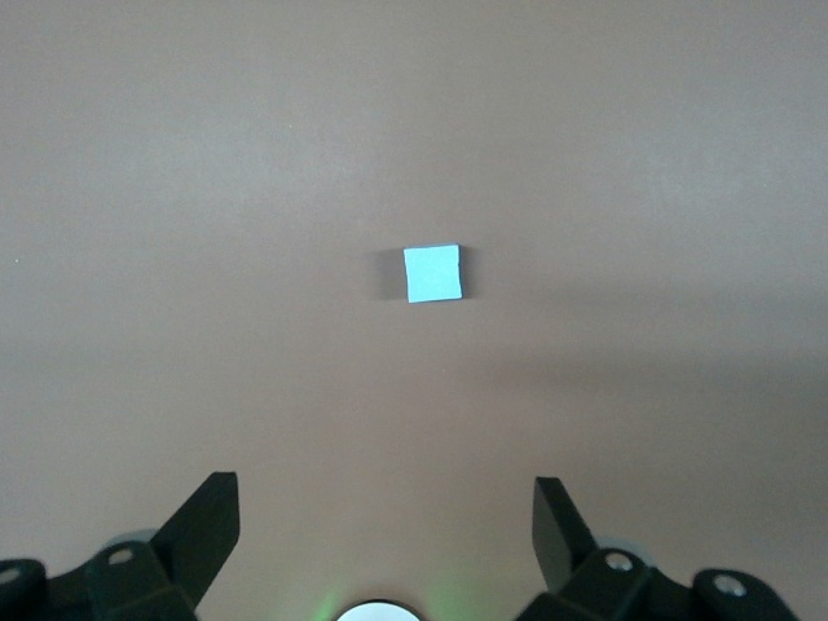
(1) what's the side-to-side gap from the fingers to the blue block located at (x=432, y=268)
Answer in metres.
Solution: right by 0.026 m
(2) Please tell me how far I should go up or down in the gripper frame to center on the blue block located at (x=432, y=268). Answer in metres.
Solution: up by 0.080 m
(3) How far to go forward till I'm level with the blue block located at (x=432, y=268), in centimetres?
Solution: about 40.9 cm
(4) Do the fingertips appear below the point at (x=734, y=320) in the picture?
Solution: yes
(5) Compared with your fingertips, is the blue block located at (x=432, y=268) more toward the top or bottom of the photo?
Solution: top
